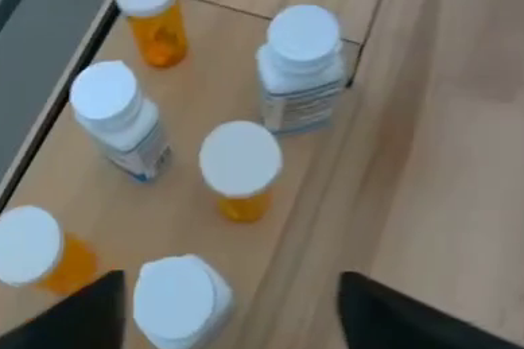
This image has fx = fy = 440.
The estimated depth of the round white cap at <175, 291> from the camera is 202 millimeters.
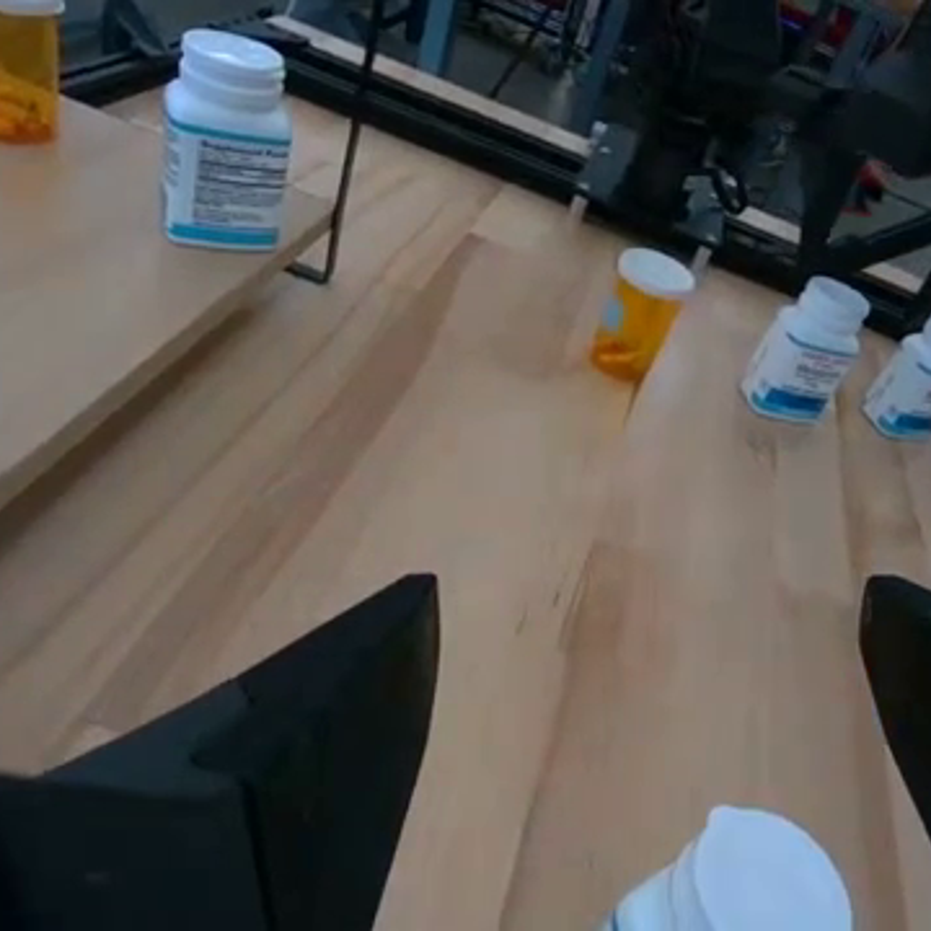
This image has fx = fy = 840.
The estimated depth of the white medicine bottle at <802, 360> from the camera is 505 millimeters.
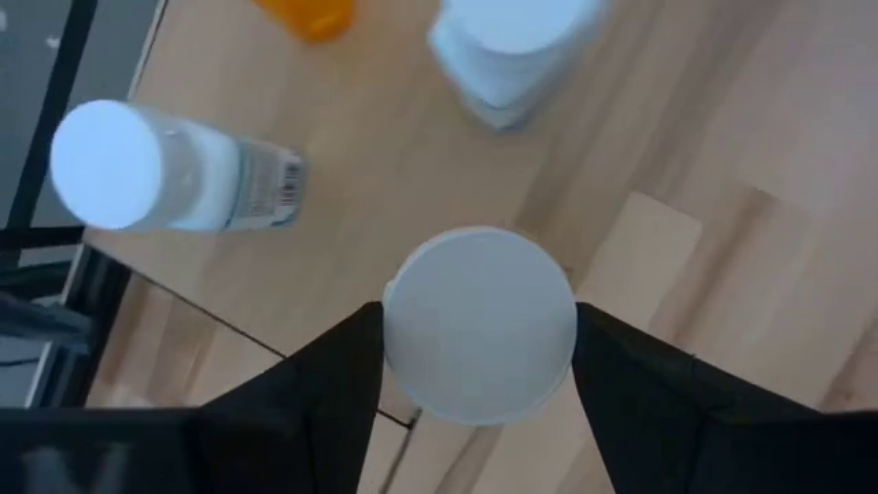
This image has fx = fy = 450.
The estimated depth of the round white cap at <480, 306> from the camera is 100 millimeters.
